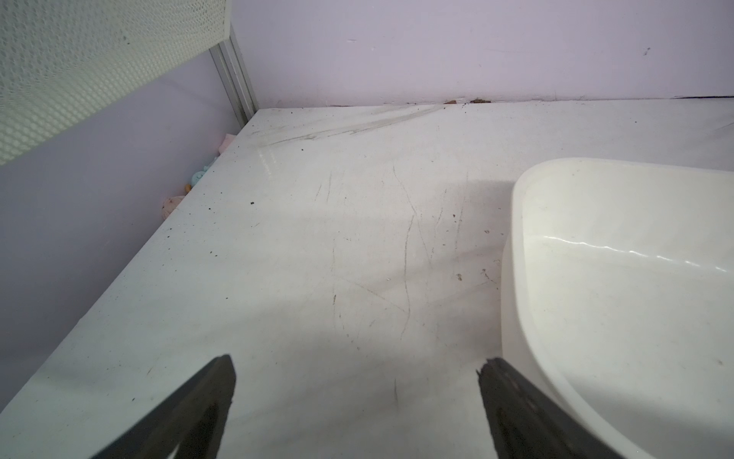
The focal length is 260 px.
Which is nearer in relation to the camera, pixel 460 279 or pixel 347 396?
pixel 347 396

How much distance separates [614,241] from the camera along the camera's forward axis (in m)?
0.203

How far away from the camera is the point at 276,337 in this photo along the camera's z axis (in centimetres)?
18.1

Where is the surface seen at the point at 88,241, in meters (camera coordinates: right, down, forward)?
(-0.252, 0.014, 0.238)

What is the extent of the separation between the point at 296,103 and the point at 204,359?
38.0cm

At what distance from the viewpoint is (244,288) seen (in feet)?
0.690

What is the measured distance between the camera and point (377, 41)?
0.354m

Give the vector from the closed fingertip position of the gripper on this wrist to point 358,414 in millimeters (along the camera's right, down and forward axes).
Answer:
(-2, 51, 53)

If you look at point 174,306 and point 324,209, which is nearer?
point 174,306

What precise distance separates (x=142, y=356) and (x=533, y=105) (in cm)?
49.2

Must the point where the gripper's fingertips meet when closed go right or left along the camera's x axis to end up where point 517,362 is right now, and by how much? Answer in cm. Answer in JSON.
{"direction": "right", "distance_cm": 7.3}

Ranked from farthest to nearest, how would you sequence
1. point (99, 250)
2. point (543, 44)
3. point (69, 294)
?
point (543, 44), point (99, 250), point (69, 294)

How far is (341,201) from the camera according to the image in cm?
26.8

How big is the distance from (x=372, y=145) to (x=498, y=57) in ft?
0.659

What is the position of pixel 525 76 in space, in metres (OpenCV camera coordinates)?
(0.223, -0.188, 0.348)

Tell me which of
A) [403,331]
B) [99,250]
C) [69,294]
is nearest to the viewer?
[403,331]

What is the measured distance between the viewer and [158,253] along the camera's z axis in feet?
0.806

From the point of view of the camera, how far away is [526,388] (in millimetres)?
76

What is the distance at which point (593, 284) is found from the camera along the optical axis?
0.607 feet

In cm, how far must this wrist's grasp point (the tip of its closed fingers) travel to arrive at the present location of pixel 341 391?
7.6

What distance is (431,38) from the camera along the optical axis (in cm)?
34.0

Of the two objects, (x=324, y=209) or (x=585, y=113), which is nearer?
(x=324, y=209)

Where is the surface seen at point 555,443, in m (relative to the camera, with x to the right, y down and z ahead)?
(0.048, 0.050, 0.063)

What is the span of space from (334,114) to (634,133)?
37.3 cm

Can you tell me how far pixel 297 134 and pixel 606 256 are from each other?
35.9cm

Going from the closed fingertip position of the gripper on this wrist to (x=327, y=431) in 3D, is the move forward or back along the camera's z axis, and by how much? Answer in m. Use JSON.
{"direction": "forward", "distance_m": 0.049}

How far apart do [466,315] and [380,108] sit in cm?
31.6
